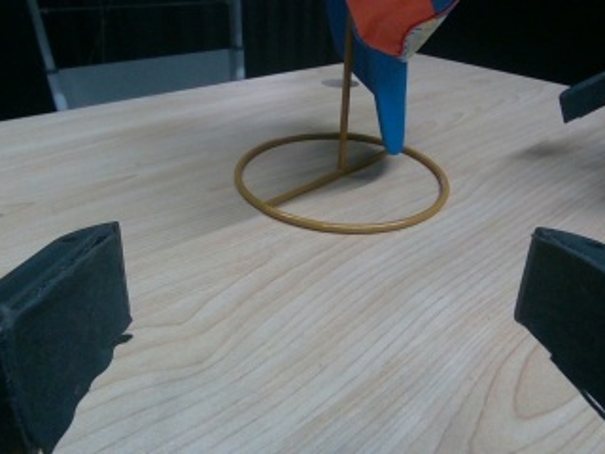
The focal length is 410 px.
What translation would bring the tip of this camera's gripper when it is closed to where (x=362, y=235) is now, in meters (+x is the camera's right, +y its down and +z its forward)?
(0.032, -0.002, 0.139)

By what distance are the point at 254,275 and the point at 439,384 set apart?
0.337 ft

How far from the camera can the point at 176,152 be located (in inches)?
13.76

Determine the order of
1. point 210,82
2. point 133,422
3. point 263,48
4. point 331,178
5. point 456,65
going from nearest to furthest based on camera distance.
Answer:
point 133,422 → point 331,178 → point 456,65 → point 210,82 → point 263,48

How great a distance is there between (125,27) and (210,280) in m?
1.78

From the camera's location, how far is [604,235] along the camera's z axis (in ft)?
0.86

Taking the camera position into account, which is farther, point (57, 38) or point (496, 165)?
point (57, 38)

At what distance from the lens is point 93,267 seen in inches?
3.04

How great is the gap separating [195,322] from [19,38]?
1.66 meters

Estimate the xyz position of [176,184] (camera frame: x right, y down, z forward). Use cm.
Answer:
(-9.3, -3.1, 30.0)

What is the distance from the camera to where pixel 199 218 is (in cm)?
26.3

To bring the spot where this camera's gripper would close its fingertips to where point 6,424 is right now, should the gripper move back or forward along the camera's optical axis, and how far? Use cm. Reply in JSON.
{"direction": "back", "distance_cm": 5.6}

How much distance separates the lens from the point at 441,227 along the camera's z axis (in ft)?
0.86

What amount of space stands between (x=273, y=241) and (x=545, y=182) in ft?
0.73

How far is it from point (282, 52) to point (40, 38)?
1.39m

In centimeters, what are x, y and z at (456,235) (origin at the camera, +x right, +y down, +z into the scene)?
(9.4, 0.5, 25.7)

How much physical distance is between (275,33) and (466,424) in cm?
247.4

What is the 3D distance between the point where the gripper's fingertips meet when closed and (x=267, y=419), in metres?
0.07

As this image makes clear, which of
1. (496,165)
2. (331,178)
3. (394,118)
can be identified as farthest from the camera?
(496,165)

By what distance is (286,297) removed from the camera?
0.20 metres

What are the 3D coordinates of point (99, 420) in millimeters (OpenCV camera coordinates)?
(-75, 71, 146)

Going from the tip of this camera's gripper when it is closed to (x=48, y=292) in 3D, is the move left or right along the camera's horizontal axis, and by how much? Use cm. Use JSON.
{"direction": "left", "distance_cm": 4.5}

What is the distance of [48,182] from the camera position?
0.30 meters

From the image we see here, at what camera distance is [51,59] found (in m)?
1.36

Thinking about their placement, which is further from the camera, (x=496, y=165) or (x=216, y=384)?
(x=496, y=165)

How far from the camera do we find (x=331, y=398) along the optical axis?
159 millimetres

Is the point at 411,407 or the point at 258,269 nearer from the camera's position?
the point at 411,407
